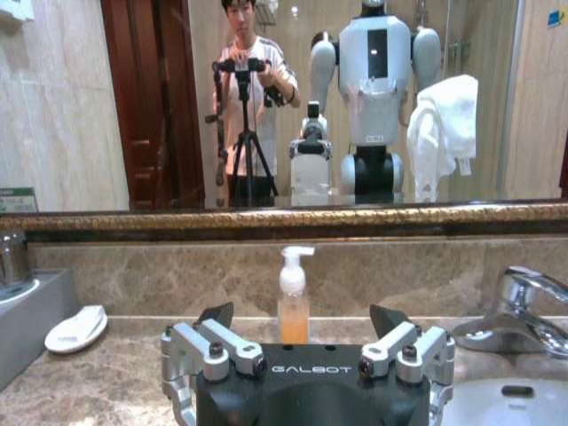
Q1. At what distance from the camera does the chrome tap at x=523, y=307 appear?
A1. 45.1 cm

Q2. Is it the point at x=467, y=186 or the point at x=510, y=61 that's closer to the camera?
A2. The point at x=510, y=61

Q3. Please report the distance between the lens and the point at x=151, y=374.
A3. 48.6 cm

